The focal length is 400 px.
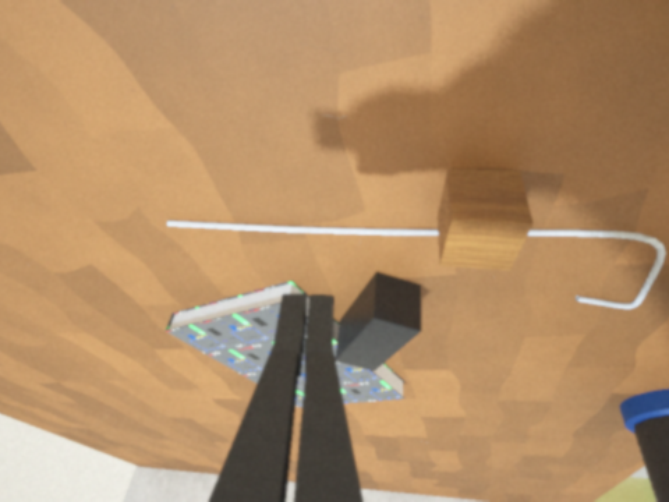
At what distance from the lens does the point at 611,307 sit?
27.4 centimetres

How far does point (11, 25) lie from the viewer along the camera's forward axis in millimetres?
168

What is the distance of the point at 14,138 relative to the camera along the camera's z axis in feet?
0.71

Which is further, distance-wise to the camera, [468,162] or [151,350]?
[151,350]

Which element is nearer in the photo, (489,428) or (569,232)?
(569,232)

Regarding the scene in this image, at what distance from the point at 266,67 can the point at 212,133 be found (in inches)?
1.87

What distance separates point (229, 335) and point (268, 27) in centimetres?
24.8

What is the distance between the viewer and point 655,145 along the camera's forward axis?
0.581 ft

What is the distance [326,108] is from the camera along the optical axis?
0.18m

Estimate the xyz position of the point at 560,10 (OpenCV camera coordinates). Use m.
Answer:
(0.078, -0.083, 0.141)

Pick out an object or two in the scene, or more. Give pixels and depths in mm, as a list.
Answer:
- book (251,336): 335 mm
- box (379,322): 253 mm

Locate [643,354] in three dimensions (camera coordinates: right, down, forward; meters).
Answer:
(0.241, 0.081, 0.319)

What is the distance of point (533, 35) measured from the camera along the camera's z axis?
0.15 meters

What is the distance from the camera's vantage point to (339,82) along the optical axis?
171 mm

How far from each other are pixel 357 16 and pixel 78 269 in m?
0.29

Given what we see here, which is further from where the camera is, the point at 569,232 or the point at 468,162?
the point at 569,232

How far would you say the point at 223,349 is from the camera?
362 millimetres

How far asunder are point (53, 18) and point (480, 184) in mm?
195
